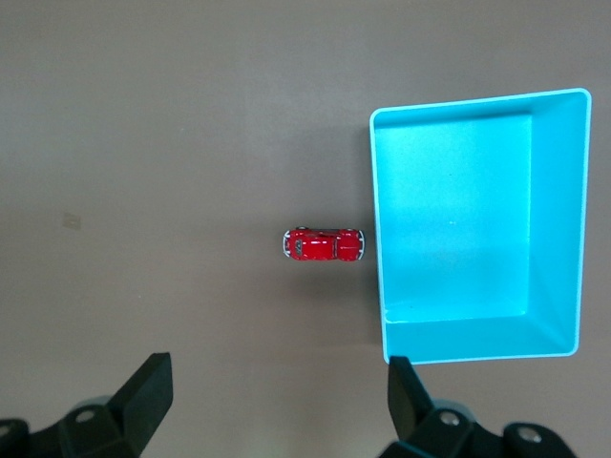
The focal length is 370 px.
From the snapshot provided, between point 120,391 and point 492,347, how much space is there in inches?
19.20

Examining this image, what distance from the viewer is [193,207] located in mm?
549

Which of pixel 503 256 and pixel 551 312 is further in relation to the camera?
pixel 503 256

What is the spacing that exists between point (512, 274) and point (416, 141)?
0.242 metres

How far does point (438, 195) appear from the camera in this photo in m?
0.525

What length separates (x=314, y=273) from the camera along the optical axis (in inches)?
22.00

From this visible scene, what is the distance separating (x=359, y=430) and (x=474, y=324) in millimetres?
258

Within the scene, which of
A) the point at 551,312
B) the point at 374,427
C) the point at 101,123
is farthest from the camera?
the point at 374,427

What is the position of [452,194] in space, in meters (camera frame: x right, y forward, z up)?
(0.206, 0.524, 0.052)

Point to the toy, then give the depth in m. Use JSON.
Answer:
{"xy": [324, 244], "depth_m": 0.509}

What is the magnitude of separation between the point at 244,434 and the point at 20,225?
1.617 ft

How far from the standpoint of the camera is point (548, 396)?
1.883ft

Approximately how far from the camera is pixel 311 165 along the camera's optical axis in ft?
1.733

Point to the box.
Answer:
(381, 239)

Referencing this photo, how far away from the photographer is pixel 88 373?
0.613 meters

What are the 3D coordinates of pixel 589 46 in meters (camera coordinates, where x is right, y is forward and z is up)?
(0.367, 0.477, 0.240)

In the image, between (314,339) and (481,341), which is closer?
(481,341)

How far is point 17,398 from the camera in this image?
63.0cm

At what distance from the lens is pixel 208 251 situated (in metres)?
0.561
